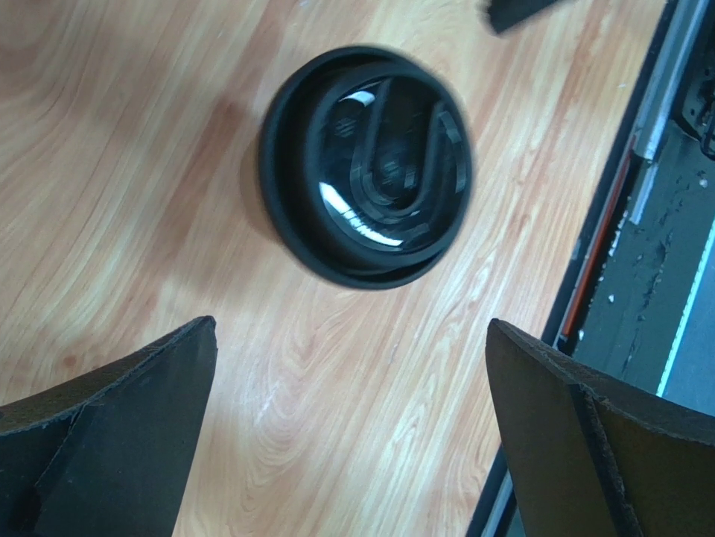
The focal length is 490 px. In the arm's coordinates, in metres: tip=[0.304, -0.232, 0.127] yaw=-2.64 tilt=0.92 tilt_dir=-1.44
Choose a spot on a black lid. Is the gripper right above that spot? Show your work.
Black lid: pixel (364, 144)
Spot straight below the gripper: (254, 300)
Error right in the image ~ 0.011 m
Error up in the image ~ 0.062 m
Image right, in the arm's axes = (cos(yaw), sin(yaw)) = (cos(-2.64), sin(-2.64)) = (-0.877, -0.481)
Image up, in the arm's axes = (-sin(yaw), cos(yaw)) = (0.481, -0.877)
Move = error right * image right + error up * image up = 0.011 * (-0.877, -0.481) + 0.062 * (0.481, -0.877) = (0.020, -0.060) m
New position = tip + move = (0.304, -0.232) + (0.020, -0.060) = (0.324, -0.292) m
Distance to move = sqrt(0.020**2 + (-0.060)**2) = 0.063 m
Lined up (within 0.02 m)? 0.063 >= 0.02, so no
